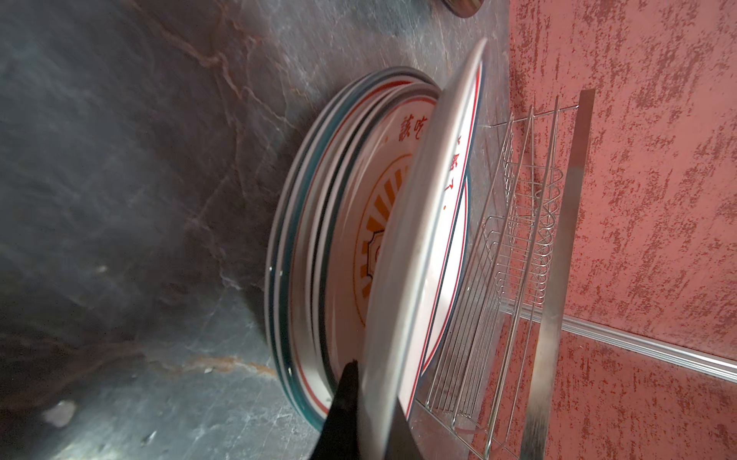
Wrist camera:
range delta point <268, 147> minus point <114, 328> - 32 millimeters.
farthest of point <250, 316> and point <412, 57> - Point <412, 57>.
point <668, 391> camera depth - 629 millimeters.
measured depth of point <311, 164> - 92 millimeters.
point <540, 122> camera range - 484 millimeters.
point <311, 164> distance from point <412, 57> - 148 millimeters.
